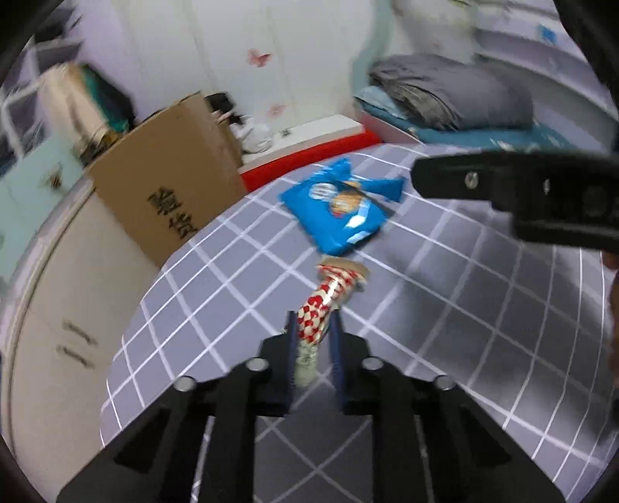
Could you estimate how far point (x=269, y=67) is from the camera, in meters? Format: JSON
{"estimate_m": 0.992}
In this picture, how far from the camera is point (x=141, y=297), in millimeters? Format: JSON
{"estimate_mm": 717}
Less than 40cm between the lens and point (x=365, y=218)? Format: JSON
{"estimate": true}
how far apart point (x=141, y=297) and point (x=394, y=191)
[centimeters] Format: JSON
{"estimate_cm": 91.4}
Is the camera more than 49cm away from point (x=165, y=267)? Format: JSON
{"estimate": false}
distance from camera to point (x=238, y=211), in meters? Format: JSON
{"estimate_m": 0.236}
